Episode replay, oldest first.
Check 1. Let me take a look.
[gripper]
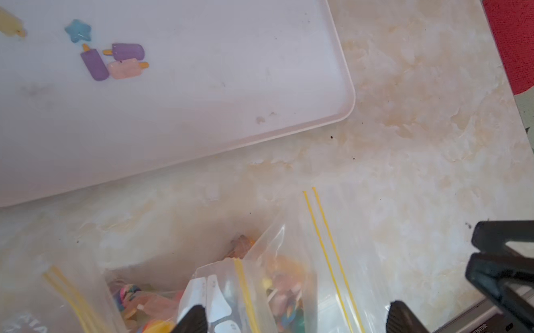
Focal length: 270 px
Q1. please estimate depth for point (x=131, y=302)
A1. 230 millimetres

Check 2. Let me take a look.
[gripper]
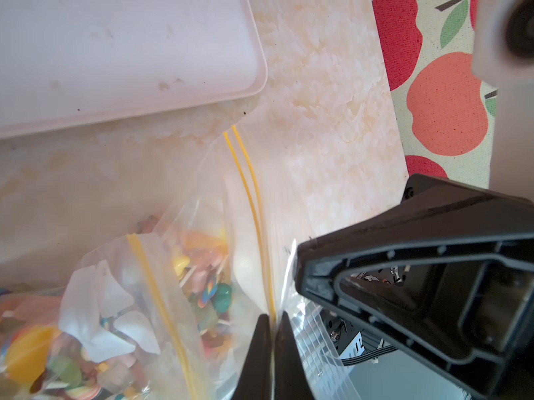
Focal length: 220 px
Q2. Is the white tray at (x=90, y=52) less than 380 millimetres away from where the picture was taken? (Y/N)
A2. Y

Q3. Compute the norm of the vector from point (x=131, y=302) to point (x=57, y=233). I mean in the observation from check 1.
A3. 89 millimetres

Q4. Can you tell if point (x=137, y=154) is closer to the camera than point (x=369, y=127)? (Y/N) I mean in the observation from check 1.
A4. Y

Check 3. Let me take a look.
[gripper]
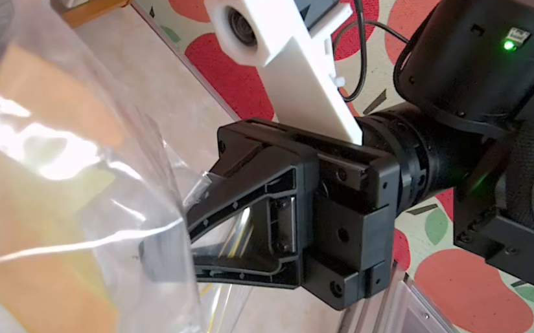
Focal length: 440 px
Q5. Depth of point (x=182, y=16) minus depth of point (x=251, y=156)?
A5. 511 millimetres

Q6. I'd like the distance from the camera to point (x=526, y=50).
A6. 210 millimetres

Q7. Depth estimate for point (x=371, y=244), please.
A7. 207 millimetres

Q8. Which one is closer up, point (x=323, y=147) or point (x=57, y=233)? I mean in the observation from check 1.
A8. point (x=57, y=233)

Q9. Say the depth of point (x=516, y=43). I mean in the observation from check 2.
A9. 70 millimetres

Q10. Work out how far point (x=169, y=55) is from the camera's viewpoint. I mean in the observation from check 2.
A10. 222 millimetres

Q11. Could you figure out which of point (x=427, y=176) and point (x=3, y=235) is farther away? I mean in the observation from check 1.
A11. point (x=427, y=176)

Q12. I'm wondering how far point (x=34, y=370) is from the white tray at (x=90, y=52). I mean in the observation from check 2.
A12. 215 millimetres

